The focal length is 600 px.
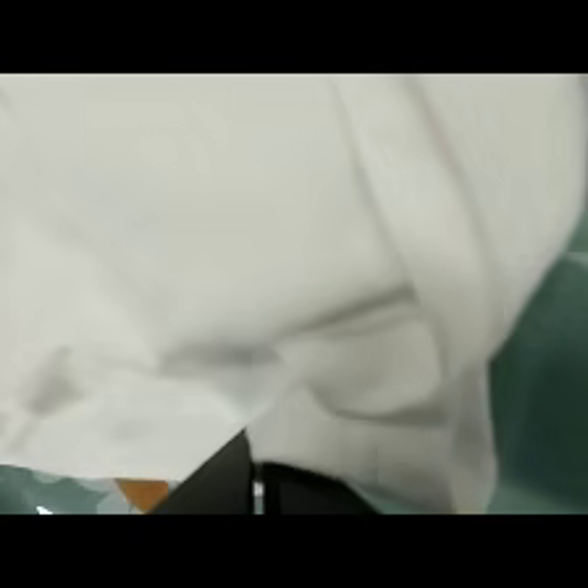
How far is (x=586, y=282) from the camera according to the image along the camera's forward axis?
0.365 ft

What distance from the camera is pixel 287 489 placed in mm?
146

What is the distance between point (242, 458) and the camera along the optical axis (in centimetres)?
16.5

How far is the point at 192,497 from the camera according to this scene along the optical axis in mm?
138

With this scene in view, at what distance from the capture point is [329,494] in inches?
5.52

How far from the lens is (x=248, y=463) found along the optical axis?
16.2 cm

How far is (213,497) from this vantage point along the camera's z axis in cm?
13.8
